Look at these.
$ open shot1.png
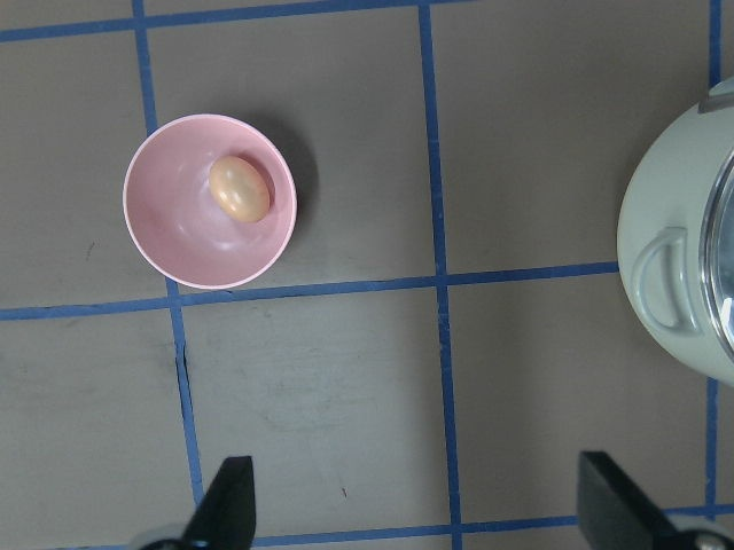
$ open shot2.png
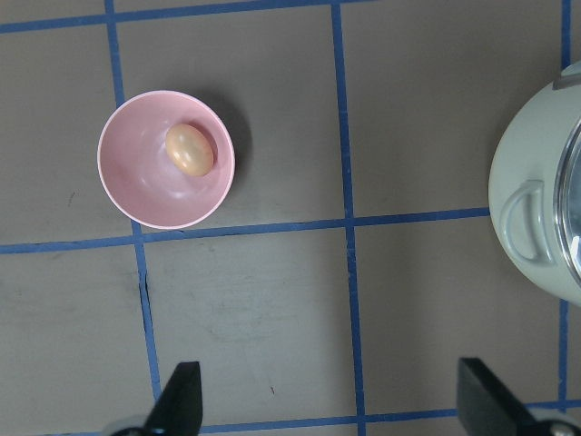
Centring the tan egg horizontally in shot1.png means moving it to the right.
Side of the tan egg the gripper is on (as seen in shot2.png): right
